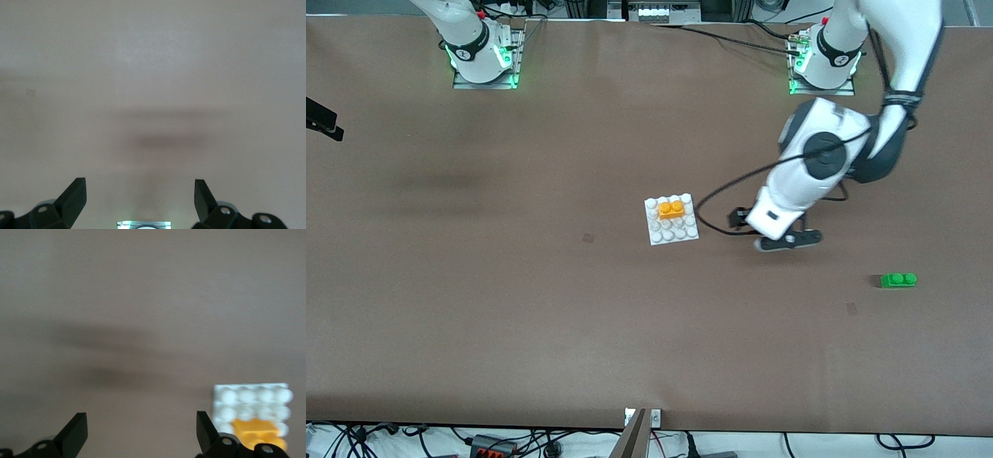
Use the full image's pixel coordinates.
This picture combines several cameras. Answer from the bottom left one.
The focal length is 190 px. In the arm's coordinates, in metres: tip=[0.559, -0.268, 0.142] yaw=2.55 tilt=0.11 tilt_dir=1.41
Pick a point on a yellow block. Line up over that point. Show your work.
Yellow block: at (258, 431)
Spot straight below the gripper: (144, 365)
Gap right in the picture ≈ 0.181 m
Gap up in the picture ≈ -0.105 m
Picture right, in the arm's axes = (cos(yaw), sin(yaw)) = (cos(2.55), sin(2.55)) = (-0.830, 0.558)
Picture up, in the arm's axes = (-sin(yaw), cos(yaw)) = (-0.558, -0.830)
Move = gap right * picture right + gap up * picture up = 0.181 * (-0.830, 0.558) + (-0.105) * (-0.558, -0.830) = (-0.092, 0.188) m
New position = tip + move = (0.559, -0.268) + (-0.092, 0.188) = (0.467, -0.080) m
Distance to move = sqrt((-0.092)^2 + 0.188^2) = 0.209 m
Already lined up (within 0.02 m)? 0.209 >= 0.02, so no
